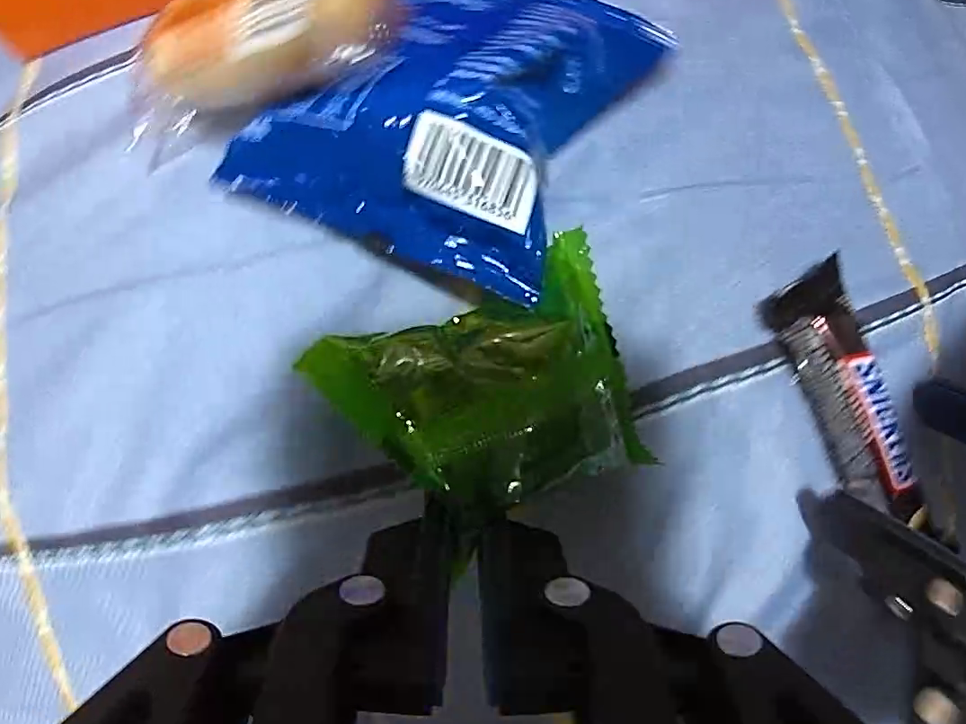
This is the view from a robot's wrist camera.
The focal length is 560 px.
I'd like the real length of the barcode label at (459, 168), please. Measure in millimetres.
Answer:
31
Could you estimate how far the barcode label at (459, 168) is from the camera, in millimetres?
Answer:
117
